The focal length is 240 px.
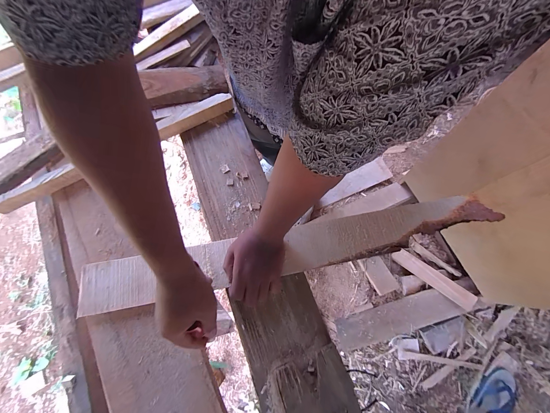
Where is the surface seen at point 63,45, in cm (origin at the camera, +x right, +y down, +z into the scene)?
(-16.3, -12.4, 18.2)

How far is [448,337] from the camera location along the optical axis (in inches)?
41.36

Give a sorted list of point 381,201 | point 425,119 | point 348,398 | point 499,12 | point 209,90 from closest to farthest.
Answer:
point 499,12 → point 425,119 → point 348,398 → point 209,90 → point 381,201

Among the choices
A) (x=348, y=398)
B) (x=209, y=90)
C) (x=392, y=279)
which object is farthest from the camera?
(x=392, y=279)

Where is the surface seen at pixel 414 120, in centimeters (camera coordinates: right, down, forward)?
(11.0, -6.8, 18.7)

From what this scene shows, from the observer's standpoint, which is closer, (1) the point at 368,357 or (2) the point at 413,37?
(2) the point at 413,37

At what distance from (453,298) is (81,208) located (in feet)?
4.571

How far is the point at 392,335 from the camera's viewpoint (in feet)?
3.384

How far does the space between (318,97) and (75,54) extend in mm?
198

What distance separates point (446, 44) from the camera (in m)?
0.131

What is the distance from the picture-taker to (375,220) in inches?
19.37

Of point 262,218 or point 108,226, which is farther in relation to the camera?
point 108,226

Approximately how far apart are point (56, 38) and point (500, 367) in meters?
1.684

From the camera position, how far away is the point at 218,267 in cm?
45.6

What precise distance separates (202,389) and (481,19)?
556 millimetres

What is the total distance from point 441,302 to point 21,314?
2802 mm

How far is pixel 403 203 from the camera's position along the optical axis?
113.6 centimetres

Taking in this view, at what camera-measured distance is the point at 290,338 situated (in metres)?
0.440

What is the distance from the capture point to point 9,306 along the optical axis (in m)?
1.789

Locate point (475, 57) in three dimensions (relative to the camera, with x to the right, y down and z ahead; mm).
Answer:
(113, -83, 132)

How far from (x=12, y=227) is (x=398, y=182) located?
2949mm

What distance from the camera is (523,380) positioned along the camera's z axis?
3.446 feet

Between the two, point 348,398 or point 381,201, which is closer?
point 348,398
